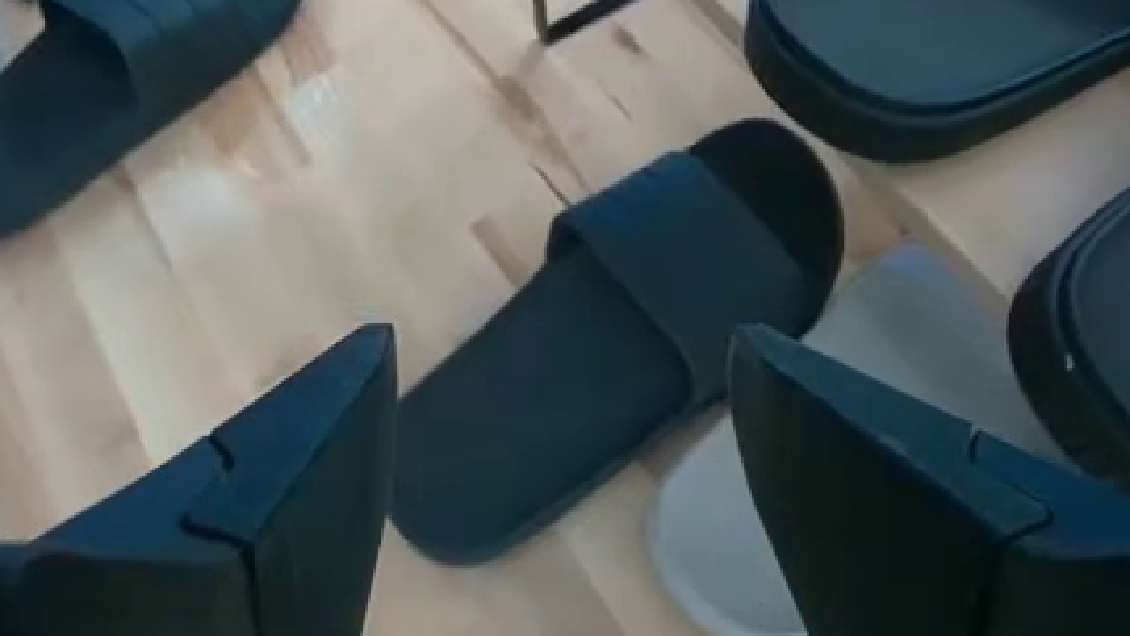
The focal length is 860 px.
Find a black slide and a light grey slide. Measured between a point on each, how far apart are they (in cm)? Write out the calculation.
Black slide: pixel (697, 253), depth ~ 34.4 cm
Light grey slide: pixel (907, 327), depth ~ 35.3 cm
Offset in the image plane ~ 9.5 cm
Depth offset = 35.3 - 34.4 = 0.9 cm
Straight-line distance = sqrt(offset in the image plane**2 + depth offset**2) = sqrt(9.5**2 + 0.9**2) = 9.5 cm
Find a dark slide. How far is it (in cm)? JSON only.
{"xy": [166, 11], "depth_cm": 42.7}
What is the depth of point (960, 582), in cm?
6.2
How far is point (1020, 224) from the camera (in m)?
0.23
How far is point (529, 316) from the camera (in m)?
0.35
